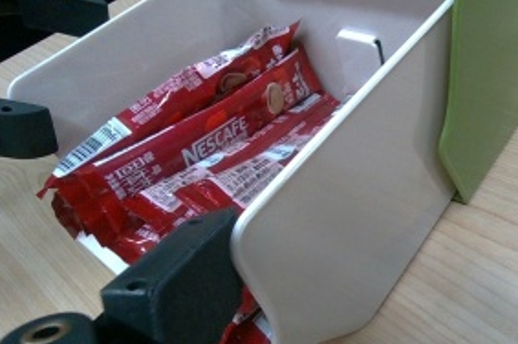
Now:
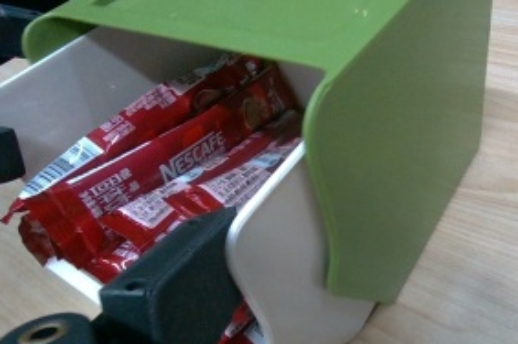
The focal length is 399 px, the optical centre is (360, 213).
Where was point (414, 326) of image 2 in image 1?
[487, 222]
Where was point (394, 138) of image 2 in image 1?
[500, 28]
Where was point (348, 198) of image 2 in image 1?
[468, 64]
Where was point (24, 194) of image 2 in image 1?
moved
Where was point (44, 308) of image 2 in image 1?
hidden
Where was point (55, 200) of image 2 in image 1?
moved
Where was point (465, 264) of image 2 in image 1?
out of view
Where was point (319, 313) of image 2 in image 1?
[423, 178]
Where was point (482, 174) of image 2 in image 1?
out of view
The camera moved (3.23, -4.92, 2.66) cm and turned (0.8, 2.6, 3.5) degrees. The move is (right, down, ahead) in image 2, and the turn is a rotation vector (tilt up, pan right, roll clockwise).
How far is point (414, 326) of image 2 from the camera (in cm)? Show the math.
In image 1: (487, 222)
Lens distortion: small
With the camera's turn undone = (487, 222) rotated by (-0.8, -2.6, -3.5) degrees = (468, 220)
Parallax in y = 220 − 326 = -106 px
Pixels from centre = 220 − 213 = 7 px
Depth = (focal length × move down − pixels from centre × move ahead) ÷ parallax = (399 × (-4.92) − 7 × 2.66) ÷ (-106) = (-1963.08 − 18.62) ÷ (-106) = -1981.7 ÷ (-106) = 18.7 cm
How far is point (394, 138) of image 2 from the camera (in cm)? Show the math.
In image 1: (500, 28)
Lens distortion: small
With the camera's turn undone = (500, 28) rotated by (-0.8, -2.6, -3.5) degrees = (468, 30)
Parallax in y = 30 − 138 = -108 px
Pixels from centre = 30 − 213 = -183 px
Depth = (focal length × move down − pixels from centre × move ahead) ÷ parallax = (399 × (-4.92) − (-183) × 2.66) ÷ (-108) = (-1963.08 − (-486.78)) ÷ (-108) = -1476.3 ÷ (-108) = 13.7 cm
